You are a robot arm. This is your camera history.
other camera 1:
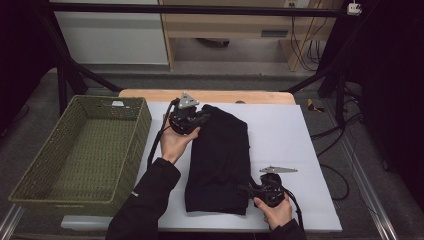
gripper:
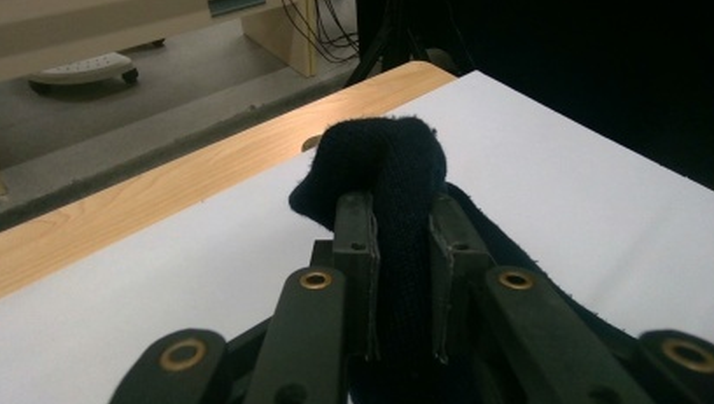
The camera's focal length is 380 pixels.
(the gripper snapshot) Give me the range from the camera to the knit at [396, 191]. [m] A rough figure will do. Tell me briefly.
The depth of the knit at [396, 191] is 0.10 meters.

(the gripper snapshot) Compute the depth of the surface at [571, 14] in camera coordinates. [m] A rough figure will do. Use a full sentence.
Looking through the camera, the surface at [571, 14] is about 0.81 meters away.

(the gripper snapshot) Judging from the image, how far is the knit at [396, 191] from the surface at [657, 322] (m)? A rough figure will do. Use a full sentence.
The surface at [657, 322] lies at a distance from the knit at [396, 191] of about 0.29 meters.

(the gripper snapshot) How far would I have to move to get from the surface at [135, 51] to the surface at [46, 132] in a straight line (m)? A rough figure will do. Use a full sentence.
The direct distance between the surface at [135, 51] and the surface at [46, 132] works out to 0.64 meters.

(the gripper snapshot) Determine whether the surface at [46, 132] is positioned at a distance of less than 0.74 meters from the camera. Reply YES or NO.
NO

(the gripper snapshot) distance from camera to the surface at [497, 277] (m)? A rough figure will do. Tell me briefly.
The depth of the surface at [497, 277] is 0.07 meters.

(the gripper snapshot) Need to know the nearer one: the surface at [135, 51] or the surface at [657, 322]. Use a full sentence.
Comparing the surface at [135, 51] with the surface at [657, 322], the nearer to the camera is the surface at [657, 322].

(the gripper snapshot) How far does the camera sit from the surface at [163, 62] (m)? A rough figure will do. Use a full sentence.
From where the picture was taken, the surface at [163, 62] is about 1.74 meters away.

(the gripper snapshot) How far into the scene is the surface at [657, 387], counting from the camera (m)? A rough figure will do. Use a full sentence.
From where the picture was taken, the surface at [657, 387] is about 0.05 meters away.

